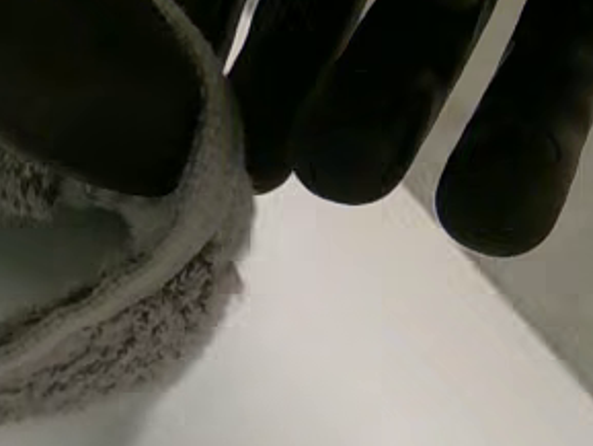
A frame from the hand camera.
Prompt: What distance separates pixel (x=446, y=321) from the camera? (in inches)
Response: I'd say 24.7 in.

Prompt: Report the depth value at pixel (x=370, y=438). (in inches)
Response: The depth is 19.6 in.

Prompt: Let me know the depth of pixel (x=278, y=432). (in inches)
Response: Approximately 18.0 in.

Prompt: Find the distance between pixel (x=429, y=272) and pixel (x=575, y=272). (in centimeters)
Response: About 12.2 cm, straight-line.

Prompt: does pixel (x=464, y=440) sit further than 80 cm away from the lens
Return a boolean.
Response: False

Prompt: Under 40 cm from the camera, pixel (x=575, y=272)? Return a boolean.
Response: False

